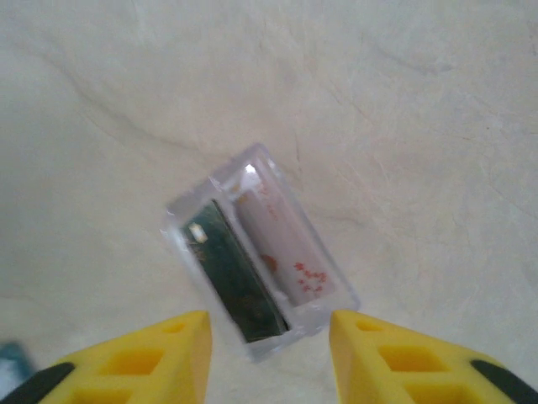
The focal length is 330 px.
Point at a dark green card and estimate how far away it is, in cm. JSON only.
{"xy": [224, 261], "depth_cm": 18.9}
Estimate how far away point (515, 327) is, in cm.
22.7
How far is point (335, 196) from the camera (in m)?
0.240
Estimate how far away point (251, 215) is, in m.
0.196
